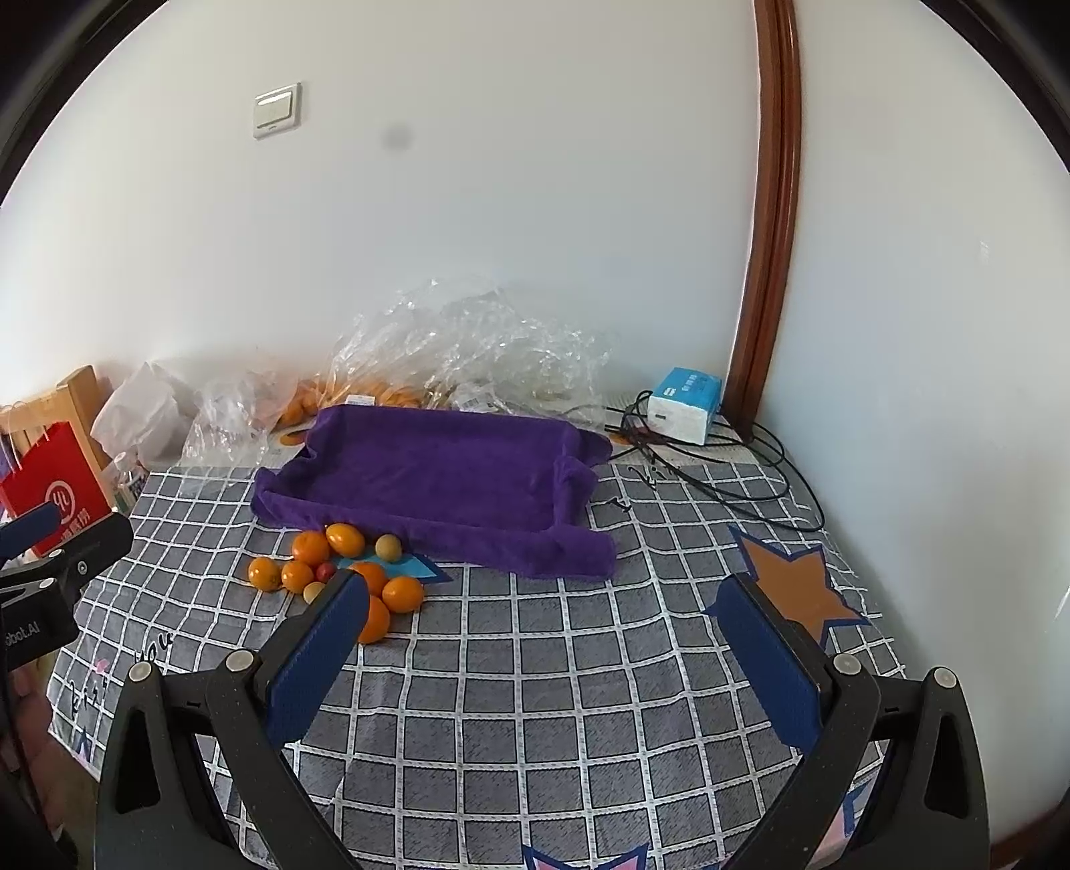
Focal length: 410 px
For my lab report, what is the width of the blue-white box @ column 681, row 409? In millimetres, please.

92 mm

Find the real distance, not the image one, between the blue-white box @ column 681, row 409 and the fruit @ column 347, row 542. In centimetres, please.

44.6 cm

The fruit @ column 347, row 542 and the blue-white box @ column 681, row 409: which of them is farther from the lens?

The blue-white box

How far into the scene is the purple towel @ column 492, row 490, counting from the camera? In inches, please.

18.0 in

